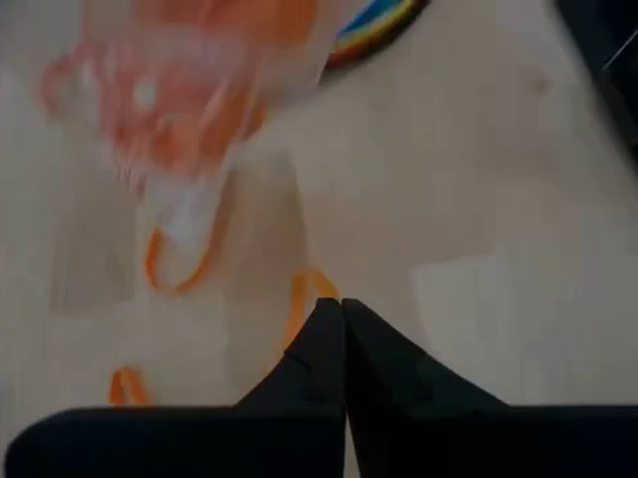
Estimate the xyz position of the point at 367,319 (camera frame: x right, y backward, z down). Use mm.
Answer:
(10, -93, 17)

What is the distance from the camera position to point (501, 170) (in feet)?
0.708

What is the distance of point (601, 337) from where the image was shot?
0.183m

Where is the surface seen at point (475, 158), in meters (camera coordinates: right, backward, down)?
(0.079, -0.220, -0.041)

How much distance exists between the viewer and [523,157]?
0.218 meters

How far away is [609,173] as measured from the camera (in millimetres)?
211

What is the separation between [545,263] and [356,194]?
92 mm

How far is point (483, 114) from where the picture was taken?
0.229 metres

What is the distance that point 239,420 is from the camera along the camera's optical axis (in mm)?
35

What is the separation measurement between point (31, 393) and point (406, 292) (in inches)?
6.92

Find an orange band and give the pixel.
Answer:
[298,304]

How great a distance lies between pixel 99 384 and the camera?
0.619 ft

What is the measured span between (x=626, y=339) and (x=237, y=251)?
0.574 feet

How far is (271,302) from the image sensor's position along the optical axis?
198mm

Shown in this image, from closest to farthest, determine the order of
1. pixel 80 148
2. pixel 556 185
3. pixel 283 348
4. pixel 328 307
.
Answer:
pixel 328 307 → pixel 283 348 → pixel 556 185 → pixel 80 148

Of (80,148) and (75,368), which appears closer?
(75,368)

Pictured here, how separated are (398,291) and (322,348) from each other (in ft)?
0.409

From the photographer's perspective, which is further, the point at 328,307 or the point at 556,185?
the point at 556,185
